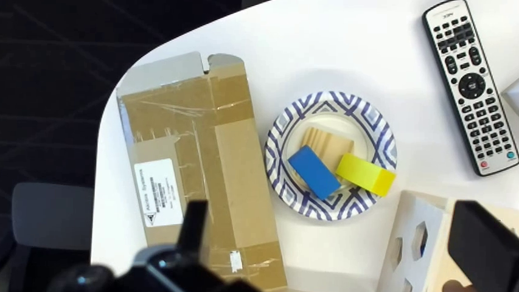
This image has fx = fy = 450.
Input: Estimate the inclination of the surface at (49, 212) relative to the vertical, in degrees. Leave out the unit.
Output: 89
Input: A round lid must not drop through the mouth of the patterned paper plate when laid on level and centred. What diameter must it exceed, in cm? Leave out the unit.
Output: 13.6
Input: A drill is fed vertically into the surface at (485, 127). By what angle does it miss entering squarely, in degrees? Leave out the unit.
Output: 0
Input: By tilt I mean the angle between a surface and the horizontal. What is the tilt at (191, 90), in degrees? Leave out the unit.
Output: 7
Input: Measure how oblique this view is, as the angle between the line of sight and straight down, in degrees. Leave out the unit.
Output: 4
